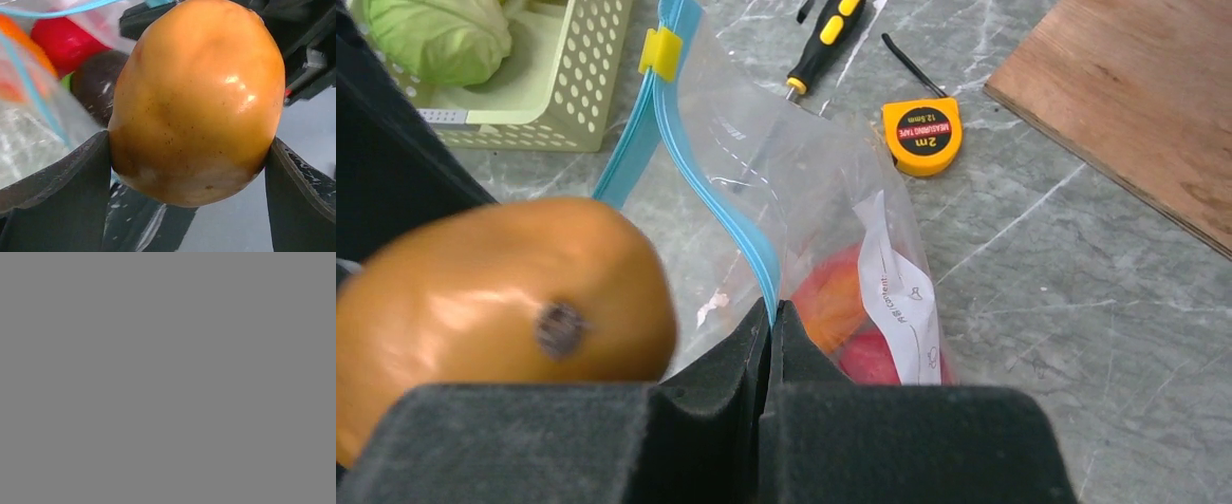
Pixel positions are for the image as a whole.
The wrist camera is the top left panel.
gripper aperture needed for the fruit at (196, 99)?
6.1 centimeters
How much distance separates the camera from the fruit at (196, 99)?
11.2 centimeters
